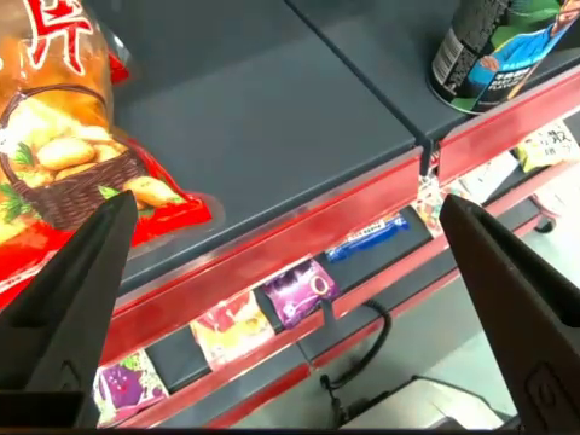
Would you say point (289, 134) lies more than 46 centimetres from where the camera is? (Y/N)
N

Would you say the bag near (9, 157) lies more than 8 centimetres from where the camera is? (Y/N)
Y

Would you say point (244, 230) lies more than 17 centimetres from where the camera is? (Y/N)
Y

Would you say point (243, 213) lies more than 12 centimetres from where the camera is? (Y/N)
Y

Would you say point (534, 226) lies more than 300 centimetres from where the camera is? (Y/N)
N

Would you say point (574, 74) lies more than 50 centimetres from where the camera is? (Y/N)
N

